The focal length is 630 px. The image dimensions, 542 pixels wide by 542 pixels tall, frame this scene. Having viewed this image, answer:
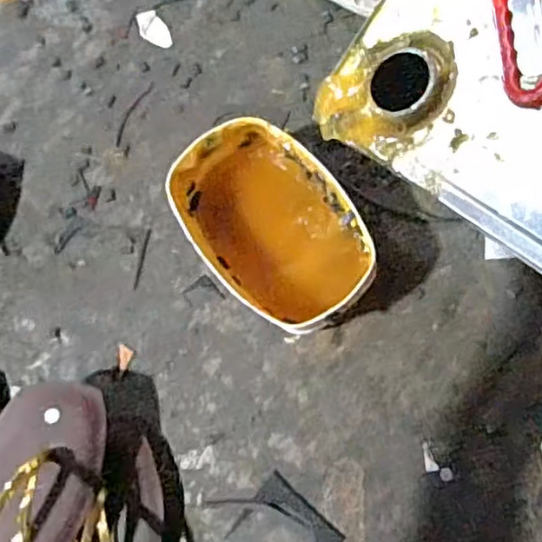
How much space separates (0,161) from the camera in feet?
2.193

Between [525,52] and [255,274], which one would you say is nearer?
[525,52]

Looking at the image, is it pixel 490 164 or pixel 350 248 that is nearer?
pixel 490 164

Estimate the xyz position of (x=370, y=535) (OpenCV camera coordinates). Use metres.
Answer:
(0.091, 0.229, 0.581)

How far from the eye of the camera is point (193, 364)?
63.0cm

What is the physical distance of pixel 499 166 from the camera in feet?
1.073

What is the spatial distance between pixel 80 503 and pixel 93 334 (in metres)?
0.153

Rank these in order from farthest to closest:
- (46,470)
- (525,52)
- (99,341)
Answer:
(99,341)
(46,470)
(525,52)

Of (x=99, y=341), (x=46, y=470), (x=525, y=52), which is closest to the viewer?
(x=525, y=52)

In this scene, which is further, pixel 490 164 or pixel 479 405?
pixel 479 405

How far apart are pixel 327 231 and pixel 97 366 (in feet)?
0.841

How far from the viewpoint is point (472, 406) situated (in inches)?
22.78

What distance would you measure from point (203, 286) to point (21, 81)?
29.8 centimetres

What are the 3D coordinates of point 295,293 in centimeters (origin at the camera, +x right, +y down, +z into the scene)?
(2.5, 1.8, 59.2)

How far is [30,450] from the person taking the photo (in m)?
0.575

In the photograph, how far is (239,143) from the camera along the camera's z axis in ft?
1.979

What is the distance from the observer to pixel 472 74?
1.136ft

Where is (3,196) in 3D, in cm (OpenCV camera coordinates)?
(-26.3, -7.9, 67.4)

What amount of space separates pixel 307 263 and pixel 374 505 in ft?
0.732

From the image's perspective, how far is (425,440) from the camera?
23.02 inches

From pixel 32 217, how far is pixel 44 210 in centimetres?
1.4

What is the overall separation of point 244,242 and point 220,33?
0.777ft

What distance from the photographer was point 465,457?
57.6 cm
